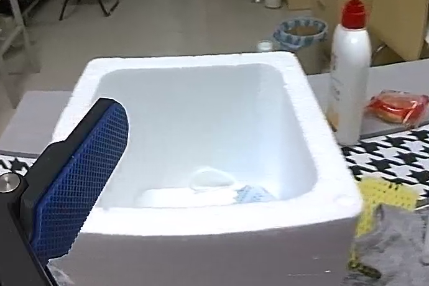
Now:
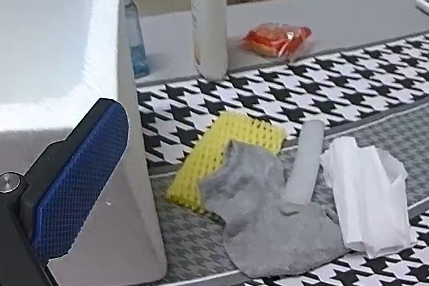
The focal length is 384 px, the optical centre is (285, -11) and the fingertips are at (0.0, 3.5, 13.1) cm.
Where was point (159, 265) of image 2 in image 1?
out of view
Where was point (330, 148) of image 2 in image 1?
out of view
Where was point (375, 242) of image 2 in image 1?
out of view
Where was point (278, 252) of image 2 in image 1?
out of view
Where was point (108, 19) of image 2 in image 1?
[315, 114]
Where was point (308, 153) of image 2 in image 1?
out of view
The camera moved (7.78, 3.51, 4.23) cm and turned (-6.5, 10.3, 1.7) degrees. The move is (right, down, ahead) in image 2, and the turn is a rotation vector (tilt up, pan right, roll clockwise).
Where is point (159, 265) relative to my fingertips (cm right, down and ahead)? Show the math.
In image 1: out of view, so can't triangulate
Depth ≈ 18.4 cm
Right of the camera ≈ -7.9 cm
Down from the camera ≈ 17.2 cm
From the fingertips = (right, down, depth) − fingertips = (-7.9, 17.2, 18.4) − (0.0, 3.5, 13.1) = (-7.9, 13.7, 5.3) cm
Between the fingers? no
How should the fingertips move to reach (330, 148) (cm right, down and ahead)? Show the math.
In image 1: out of view, so can't triangulate
Depth ≈ 31.0 cm
Right of the camera ≈ 3.9 cm
Down from the camera ≈ 13.7 cm
From the fingertips = (right, down, depth) − fingertips = (3.9, 13.7, 31.0) − (0.0, 3.5, 13.1) = (3.9, 10.2, 17.9) cm
Between the fingers? no
